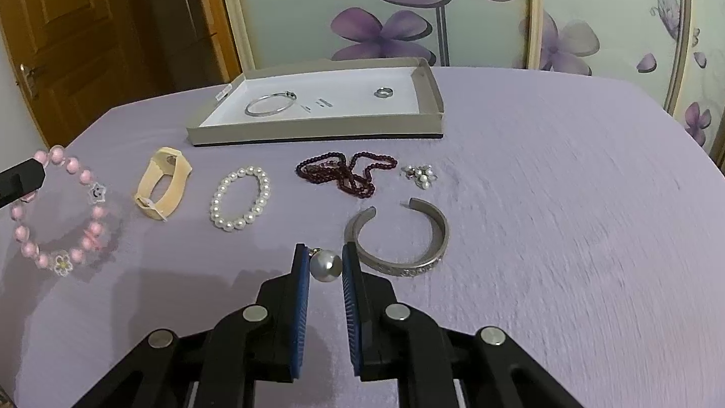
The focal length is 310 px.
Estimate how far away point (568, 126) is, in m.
0.286
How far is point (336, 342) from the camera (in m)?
0.158
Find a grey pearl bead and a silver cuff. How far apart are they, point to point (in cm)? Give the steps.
Grey pearl bead: at (325, 265), depth ~ 12.0 cm
Silver cuff: at (436, 249), depth ~ 19.8 cm
Difference across the image ~ 7.7 cm
Depth difference = 19.8 - 12.0 = 7.8 cm
Straight-line distance = sqrt(difference across the image**2 + depth difference**2) = sqrt(7.7**2 + 7.8**2) = 11.0 cm
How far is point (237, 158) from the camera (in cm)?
32.6
